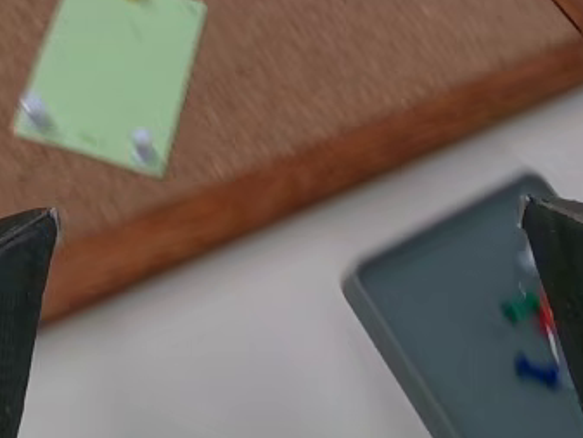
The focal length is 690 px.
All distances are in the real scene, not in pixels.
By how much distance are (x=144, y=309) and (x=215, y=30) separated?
10.6cm

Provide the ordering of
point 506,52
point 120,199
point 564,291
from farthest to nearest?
point 506,52
point 120,199
point 564,291

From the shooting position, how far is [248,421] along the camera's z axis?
0.210 metres

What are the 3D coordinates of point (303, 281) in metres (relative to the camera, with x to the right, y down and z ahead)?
(0.004, 0.020, 0.232)

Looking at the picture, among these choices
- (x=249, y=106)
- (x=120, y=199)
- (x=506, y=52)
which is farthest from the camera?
(x=506, y=52)

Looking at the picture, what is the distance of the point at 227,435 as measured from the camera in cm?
20.6

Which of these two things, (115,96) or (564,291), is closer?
(564,291)

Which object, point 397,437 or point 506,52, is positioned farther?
point 506,52

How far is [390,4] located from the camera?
0.910 ft

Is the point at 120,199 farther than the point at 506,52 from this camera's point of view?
No

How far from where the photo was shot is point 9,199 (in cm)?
20.2

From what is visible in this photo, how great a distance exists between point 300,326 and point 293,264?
0.021m

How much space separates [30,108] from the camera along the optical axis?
21.0 centimetres

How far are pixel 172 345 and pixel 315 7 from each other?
5.57 inches

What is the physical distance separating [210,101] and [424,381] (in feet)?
0.380

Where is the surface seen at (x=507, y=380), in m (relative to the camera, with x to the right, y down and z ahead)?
(0.071, 0.052, 0.237)

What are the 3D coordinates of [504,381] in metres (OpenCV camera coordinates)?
(0.069, 0.053, 0.236)

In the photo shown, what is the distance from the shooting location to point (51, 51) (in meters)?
0.226

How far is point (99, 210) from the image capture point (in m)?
0.209

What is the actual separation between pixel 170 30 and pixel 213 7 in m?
0.021

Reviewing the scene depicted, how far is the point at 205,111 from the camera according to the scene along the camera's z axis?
0.767ft

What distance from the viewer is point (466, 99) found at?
10.40 inches

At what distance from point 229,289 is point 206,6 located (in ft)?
0.354
